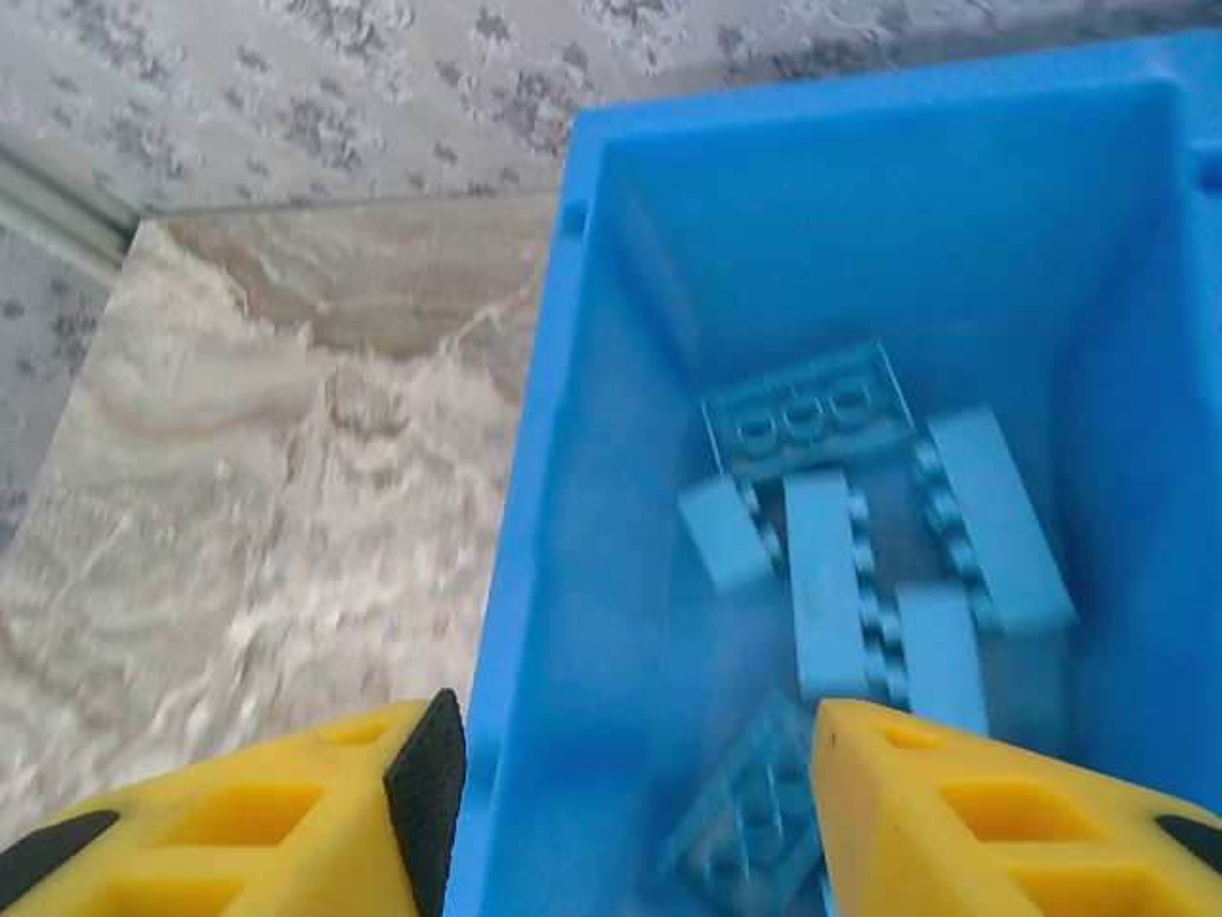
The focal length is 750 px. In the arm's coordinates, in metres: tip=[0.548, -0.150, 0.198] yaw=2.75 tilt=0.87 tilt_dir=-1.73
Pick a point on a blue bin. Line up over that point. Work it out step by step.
Blue bin: at (1007, 220)
Where the gripper would land: (760, 756)
Offset right in the picture ~ 0.082 m
Offset up in the picture ~ 0.136 m
Picture right, in the arm's axes = (cos(yaw), sin(yaw)) = (cos(2.75), sin(2.75)) = (-0.924, 0.382)
Picture up, in the arm's axes = (-sin(yaw), cos(yaw)) = (-0.382, -0.924)
Move = offset right * picture right + offset up * picture up = 0.082 * (-0.924, 0.382) + 0.136 * (-0.382, -0.924) = (-0.128, -0.094) m
New position = tip + move = (0.548, -0.150) + (-0.128, -0.094) = (0.420, -0.244) m
Length of the move = sqrt((-0.128)**2 + (-0.094)**2) = 0.159 m
Lined up before moving (within 0.02 m)? 0.159 >= 0.02, so no
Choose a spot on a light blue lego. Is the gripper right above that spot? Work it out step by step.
Light blue lego: at (833, 405)
Where the gripper would land: (760, 756)
Offset right in the picture ~ 0.032 m
Offset up in the picture ~ 0.108 m
Picture right, in the arm's axes = (cos(yaw), sin(yaw)) = (cos(2.75), sin(2.75)) = (-0.924, 0.382)
Picture up, in the arm's axes = (-sin(yaw), cos(yaw)) = (-0.382, -0.924)
Move = offset right * picture right + offset up * picture up = 0.032 * (-0.924, 0.382) + 0.108 * (-0.382, -0.924) = (-0.071, -0.088) m
New position = tip + move = (0.548, -0.150) + (-0.071, -0.088) = (0.477, -0.238) m
Length of the move = sqrt((-0.071)**2 + (-0.088)**2) = 0.113 m
Lined up (within 0.02 m)? 0.113 >= 0.02, so no
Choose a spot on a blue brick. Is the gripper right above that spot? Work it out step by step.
Blue brick: at (982, 514)
Where the gripper would land: (760, 756)
Offset right in the picture ~ 0.070 m
Offset up in the picture ~ 0.064 m
Picture right, in the arm's axes = (cos(yaw), sin(yaw)) = (cos(2.75), sin(2.75)) = (-0.924, 0.382)
Picture up, in the arm's axes = (-sin(yaw), cos(yaw)) = (-0.382, -0.924)
Move = offset right * picture right + offset up * picture up = 0.070 * (-0.924, 0.382) + 0.064 * (-0.382, -0.924) = (-0.089, -0.032) m
New position = tip + move = (0.548, -0.150) + (-0.089, -0.032) = (0.459, -0.182) m
Length of the move = sqrt((-0.089)**2 + (-0.032)**2) = 0.095 m
Lined up (within 0.02 m)? 0.095 >= 0.02, so no
